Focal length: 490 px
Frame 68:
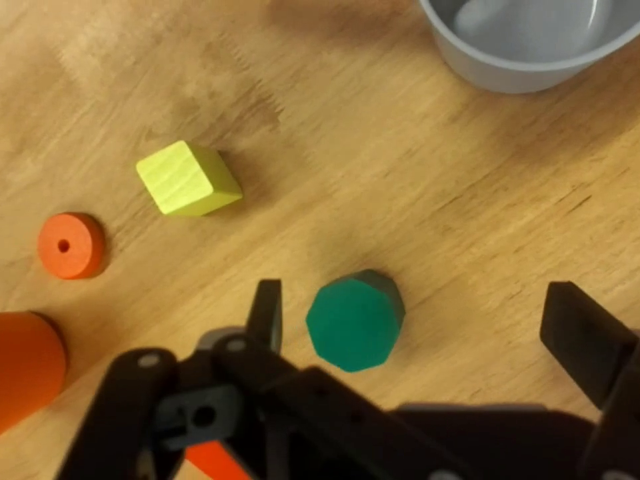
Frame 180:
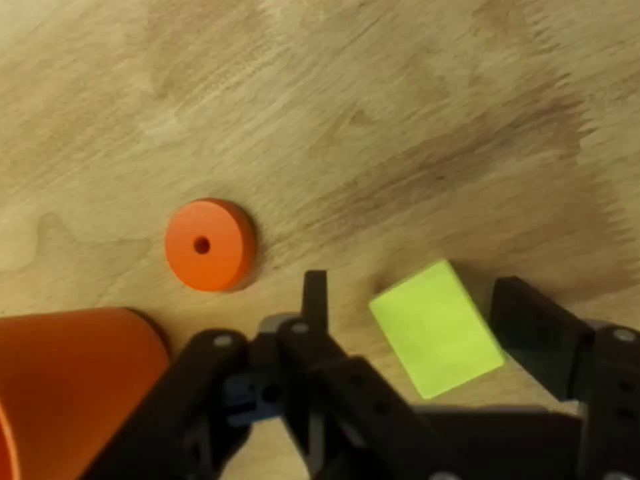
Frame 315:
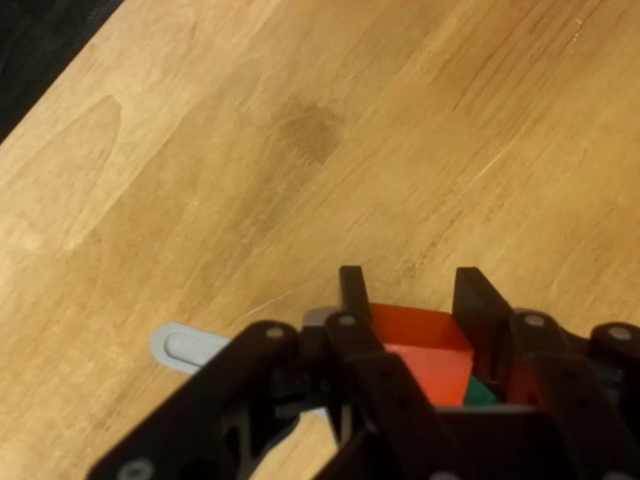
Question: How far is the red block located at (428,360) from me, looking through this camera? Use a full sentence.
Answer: The image puts the red block located at (428,360) at a depth of 14.5 centimeters.

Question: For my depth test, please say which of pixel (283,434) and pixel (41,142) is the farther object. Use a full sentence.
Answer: Ranking pixel (283,434) and pixel (41,142) by depth, the farther comes out as pixel (41,142).

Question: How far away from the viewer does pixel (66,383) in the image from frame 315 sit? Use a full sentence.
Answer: Along the camera's viewing axis, pixel (66,383) in the image from frame 315 is 26.2 centimeters out.

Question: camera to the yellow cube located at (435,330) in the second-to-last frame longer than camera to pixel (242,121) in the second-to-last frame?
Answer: no

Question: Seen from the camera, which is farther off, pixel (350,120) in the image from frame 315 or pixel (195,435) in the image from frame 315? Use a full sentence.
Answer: Between pixel (350,120) in the image from frame 315 and pixel (195,435) in the image from frame 315, the more distant from the lens is pixel (350,120) in the image from frame 315.

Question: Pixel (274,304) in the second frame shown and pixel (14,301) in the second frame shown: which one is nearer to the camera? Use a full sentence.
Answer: Checking pixel (274,304) in the second frame shown against pixel (14,301) in the second frame shown, the one with less depth is pixel (274,304) in the second frame shown.

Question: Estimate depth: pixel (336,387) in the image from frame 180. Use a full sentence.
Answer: The camera depth at pixel (336,387) in the image from frame 180 is 9.2 centimeters.

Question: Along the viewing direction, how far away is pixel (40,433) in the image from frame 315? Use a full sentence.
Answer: The distance between the lens and pixel (40,433) in the image from frame 315 is 26.0 centimeters.

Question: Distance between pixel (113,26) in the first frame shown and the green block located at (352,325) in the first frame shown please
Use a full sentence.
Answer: The green block located at (352,325) in the first frame shown lies at a distance from pixel (113,26) in the first frame shown of about 20.7 centimeters.

